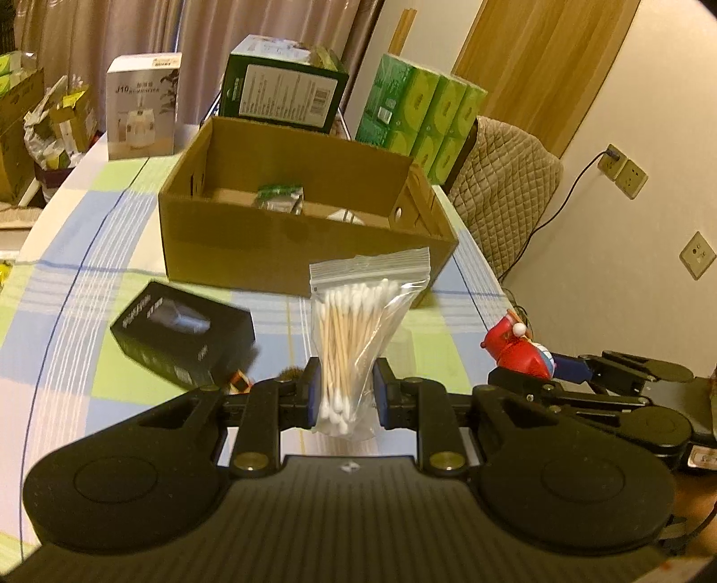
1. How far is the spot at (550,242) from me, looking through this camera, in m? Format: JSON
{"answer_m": 0.937}
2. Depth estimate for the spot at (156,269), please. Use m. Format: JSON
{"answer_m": 0.366}
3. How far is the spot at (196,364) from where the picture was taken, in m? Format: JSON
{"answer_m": 0.245}
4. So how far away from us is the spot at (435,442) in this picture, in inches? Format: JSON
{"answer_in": 2.7}
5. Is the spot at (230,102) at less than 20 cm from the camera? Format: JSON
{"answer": false}
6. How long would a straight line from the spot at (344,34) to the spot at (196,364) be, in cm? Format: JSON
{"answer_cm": 141.3}
